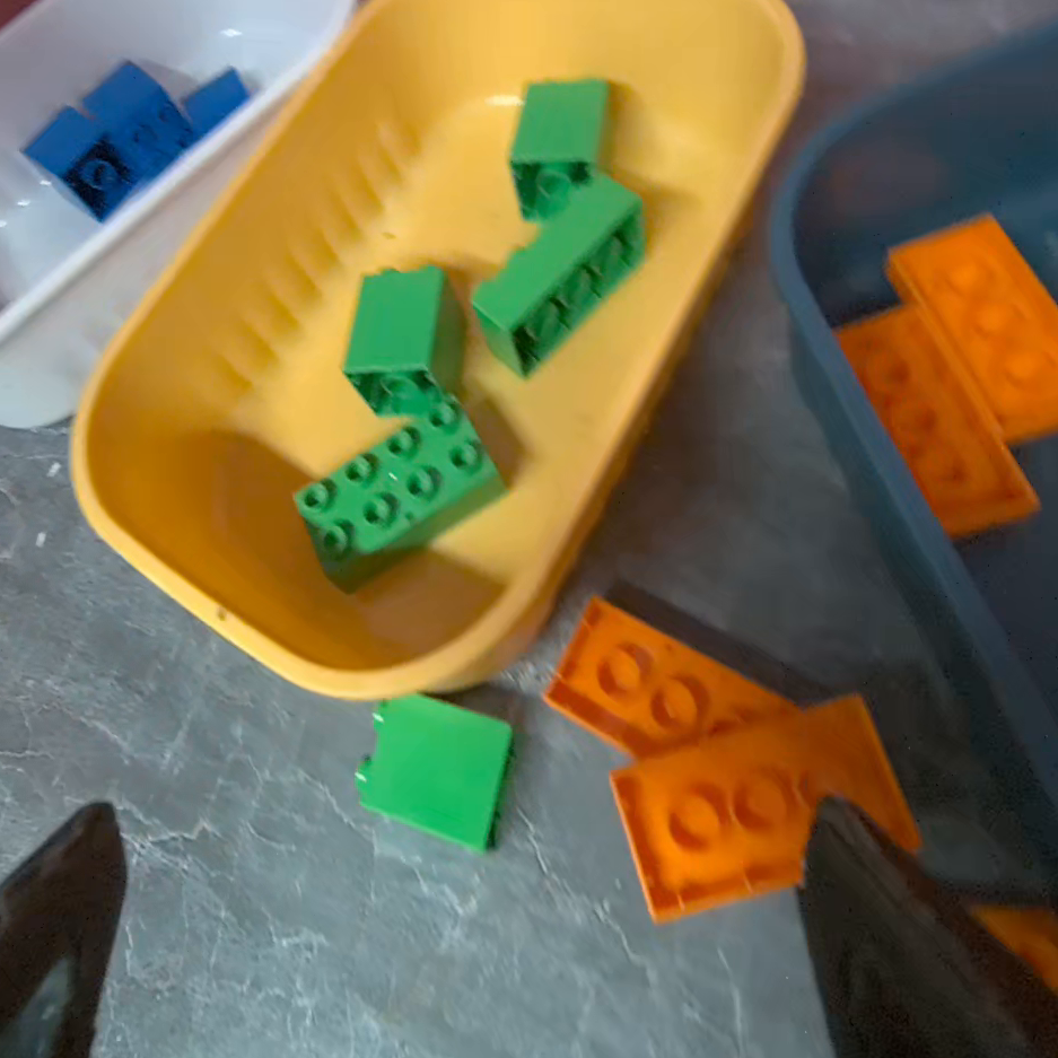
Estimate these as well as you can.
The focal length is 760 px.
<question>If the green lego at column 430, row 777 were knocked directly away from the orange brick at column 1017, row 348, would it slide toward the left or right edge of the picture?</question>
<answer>Left.</answer>
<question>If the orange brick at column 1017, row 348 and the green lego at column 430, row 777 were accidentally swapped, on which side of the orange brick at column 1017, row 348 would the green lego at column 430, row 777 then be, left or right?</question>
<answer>Right.</answer>
